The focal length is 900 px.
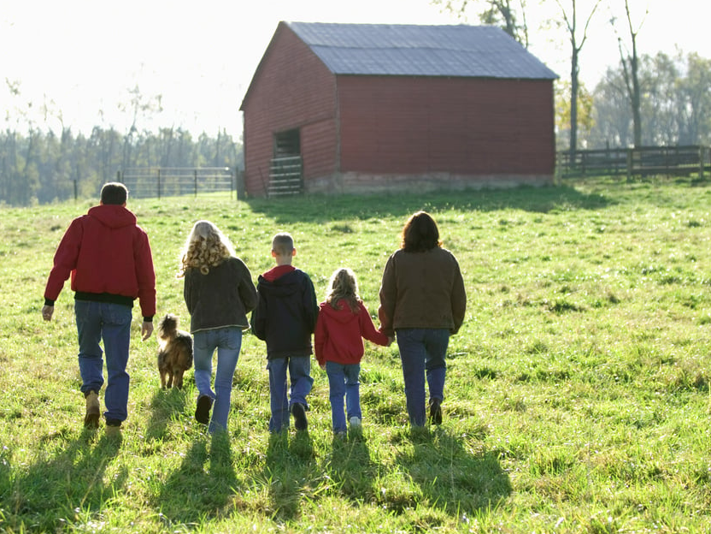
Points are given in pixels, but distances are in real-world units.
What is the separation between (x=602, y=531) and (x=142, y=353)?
6.60 meters

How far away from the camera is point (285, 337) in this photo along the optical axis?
22.9 ft

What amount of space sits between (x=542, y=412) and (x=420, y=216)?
2034 millimetres

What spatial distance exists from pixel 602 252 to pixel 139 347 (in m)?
9.25

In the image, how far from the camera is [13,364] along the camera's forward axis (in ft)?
29.9

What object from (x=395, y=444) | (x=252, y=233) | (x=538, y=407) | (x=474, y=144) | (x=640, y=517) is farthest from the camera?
(x=474, y=144)

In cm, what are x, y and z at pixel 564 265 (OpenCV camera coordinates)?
(350, -2, 1527)

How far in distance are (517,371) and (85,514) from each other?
5503 mm

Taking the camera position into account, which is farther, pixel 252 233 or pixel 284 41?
pixel 284 41

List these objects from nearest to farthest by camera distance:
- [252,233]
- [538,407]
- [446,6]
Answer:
[538,407], [252,233], [446,6]

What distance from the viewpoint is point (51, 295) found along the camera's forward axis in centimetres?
667

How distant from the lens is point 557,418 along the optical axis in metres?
7.53

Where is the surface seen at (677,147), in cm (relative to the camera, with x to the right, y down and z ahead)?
(1225, -455, 3483)

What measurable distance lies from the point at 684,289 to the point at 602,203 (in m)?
12.7

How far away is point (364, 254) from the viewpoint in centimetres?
1662

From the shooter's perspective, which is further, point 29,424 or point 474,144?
point 474,144

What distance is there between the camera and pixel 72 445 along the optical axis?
20.7 feet

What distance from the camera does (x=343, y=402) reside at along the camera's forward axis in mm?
7014

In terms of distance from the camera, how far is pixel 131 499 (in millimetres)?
5134

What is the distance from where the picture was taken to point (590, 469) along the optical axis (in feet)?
19.6

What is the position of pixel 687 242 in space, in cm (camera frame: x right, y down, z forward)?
(620, -46, 1710)

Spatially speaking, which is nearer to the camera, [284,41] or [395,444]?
[395,444]

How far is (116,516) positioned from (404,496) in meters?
1.68
